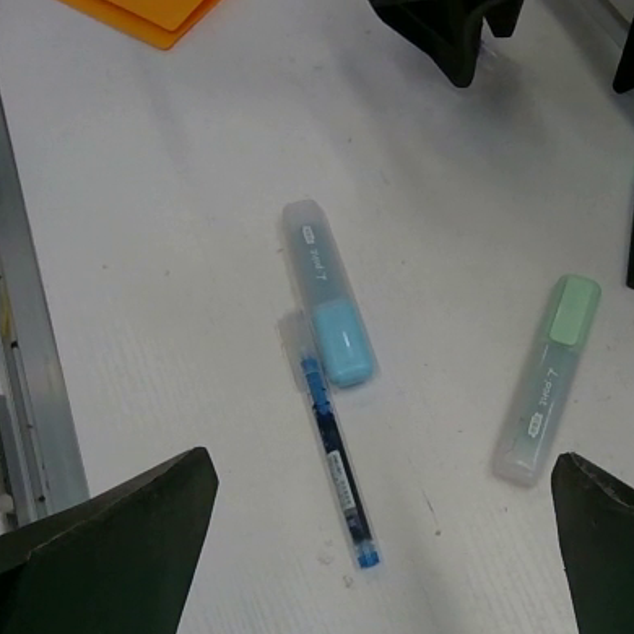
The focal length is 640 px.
Query: Turning the photo 90 degrees so its right edge becomes the bottom, would the light green highlighter at (522, 452) be below or above the gripper?
Result: below
Query: On a slide of this picture viewed from its reverse side, which way from the light green highlighter at (522, 452) is the blue highlighter at (330, 306), right or left?
Result: right
Query: Rejecting the object shown higher in the frame, which of the light green highlighter at (522, 452) or the blue highlighter at (330, 306) would be chosen?
Result: the light green highlighter
